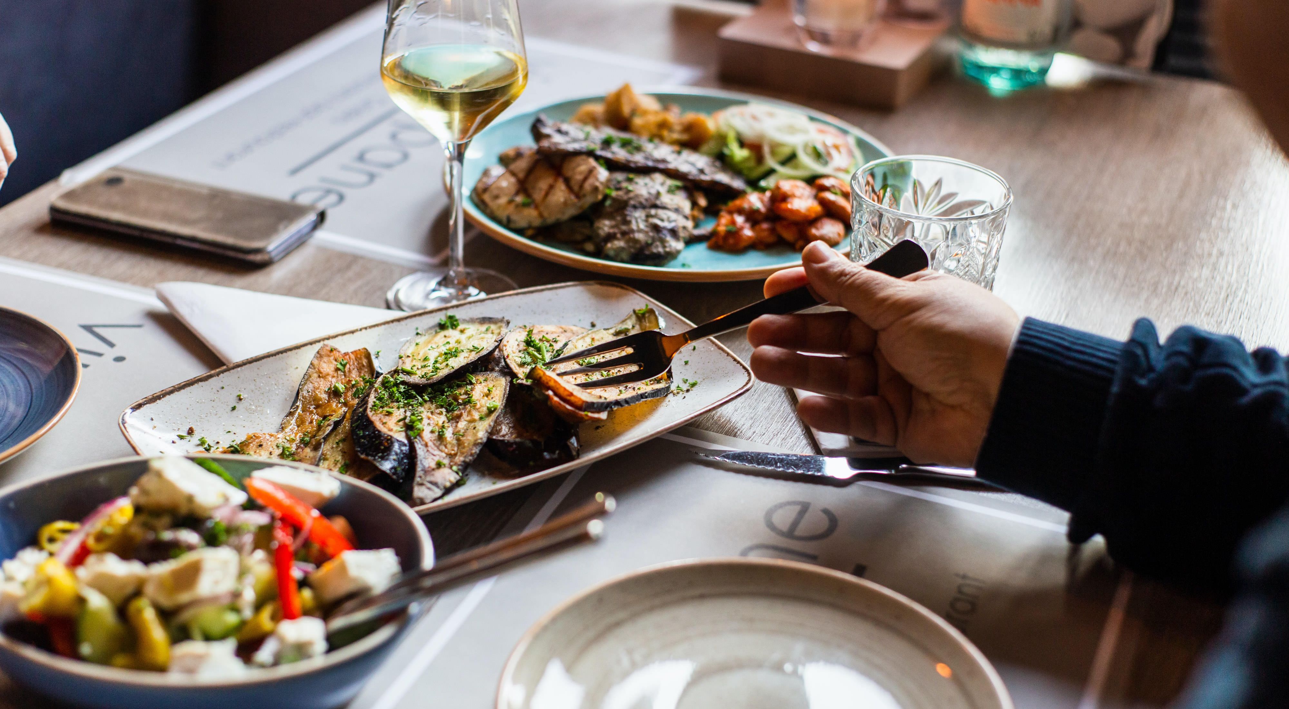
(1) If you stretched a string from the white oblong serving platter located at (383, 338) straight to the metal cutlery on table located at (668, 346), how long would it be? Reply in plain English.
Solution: 15.3 centimetres or so.
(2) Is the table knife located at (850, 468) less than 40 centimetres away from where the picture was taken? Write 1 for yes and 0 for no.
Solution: 0
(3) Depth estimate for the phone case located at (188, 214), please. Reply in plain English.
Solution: The camera is 81.9 centimetres from the phone case located at (188, 214).
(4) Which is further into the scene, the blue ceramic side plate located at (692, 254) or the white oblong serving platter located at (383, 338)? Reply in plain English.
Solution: The blue ceramic side plate is the more distant one.
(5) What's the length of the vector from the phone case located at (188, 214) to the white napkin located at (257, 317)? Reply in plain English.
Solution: My estimate is 14.6 centimetres.
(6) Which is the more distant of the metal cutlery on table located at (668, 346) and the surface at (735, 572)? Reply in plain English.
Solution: The metal cutlery on table located at (668, 346) is further away.
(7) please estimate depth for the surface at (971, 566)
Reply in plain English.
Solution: 57.2 centimetres from the camera.
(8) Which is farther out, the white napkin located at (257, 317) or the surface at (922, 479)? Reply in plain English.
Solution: The white napkin located at (257, 317).
